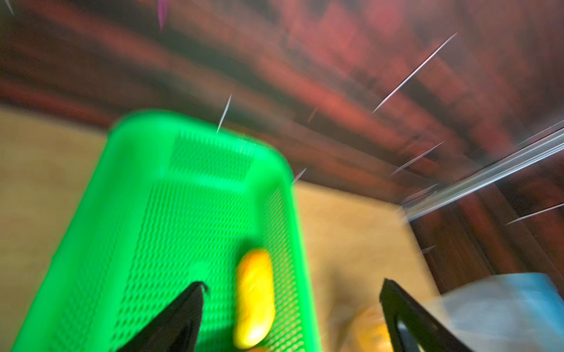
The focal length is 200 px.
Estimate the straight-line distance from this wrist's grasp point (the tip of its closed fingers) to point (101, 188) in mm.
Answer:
227

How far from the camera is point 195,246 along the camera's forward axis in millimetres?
307

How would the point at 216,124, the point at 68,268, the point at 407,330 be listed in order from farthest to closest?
the point at 216,124 > the point at 68,268 > the point at 407,330

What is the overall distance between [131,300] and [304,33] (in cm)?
36.5

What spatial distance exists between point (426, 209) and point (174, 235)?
758 millimetres

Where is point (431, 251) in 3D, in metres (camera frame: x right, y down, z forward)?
(0.478, 0.231, 0.662)

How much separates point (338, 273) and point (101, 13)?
0.52 m

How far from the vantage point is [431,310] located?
24.6 cm

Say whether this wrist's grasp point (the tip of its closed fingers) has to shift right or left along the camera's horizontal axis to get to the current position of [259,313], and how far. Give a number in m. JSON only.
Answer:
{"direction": "left", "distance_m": 0.039}

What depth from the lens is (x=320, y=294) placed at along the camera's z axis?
39.0 centimetres

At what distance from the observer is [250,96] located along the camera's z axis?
0.950 ft

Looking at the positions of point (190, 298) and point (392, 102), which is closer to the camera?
point (190, 298)

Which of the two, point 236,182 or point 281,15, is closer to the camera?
point 281,15

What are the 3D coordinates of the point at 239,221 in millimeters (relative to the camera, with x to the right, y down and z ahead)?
(-90, 75, 364)

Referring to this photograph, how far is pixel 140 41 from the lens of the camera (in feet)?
0.72

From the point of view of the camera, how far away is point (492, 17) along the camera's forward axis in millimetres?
243

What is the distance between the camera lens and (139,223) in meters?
0.28

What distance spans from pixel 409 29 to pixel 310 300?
34.3cm

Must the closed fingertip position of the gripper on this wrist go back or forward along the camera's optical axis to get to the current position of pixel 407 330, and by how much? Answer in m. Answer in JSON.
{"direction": "back", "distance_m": 0.021}

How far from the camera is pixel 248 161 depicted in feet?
1.13

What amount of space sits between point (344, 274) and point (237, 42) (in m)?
0.45

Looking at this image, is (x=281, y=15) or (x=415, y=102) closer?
(x=281, y=15)

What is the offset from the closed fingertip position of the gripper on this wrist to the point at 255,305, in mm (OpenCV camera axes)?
(-45, 112, 174)

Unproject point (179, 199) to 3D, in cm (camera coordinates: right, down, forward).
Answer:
(-18.1, 3.4, 32.8)

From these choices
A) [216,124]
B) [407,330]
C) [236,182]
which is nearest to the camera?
[407,330]

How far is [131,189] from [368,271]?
51.7 cm

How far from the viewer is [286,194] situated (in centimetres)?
33.7
